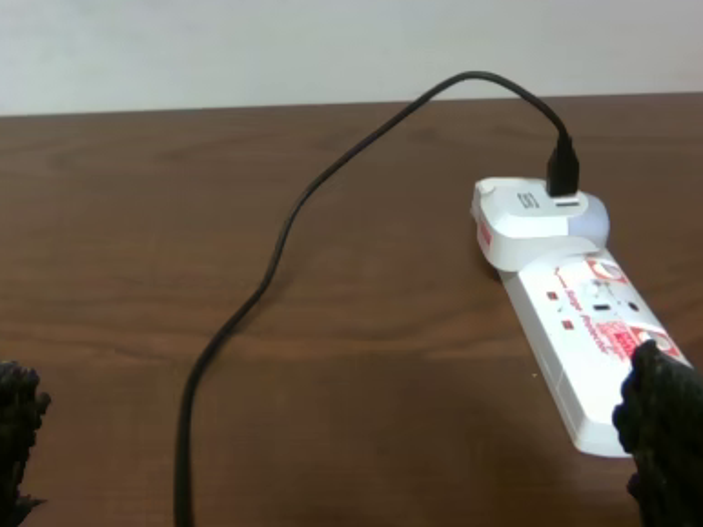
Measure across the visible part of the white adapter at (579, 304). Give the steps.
Real size ~ 6.7 cm
Endpoints: (524, 331), (630, 281)
Apparent size = sqrt((630 - 524)**2 + (331 - 281)**2) = 117 px
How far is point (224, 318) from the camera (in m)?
0.349
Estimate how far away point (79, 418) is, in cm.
29.2
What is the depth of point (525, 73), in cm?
60.0
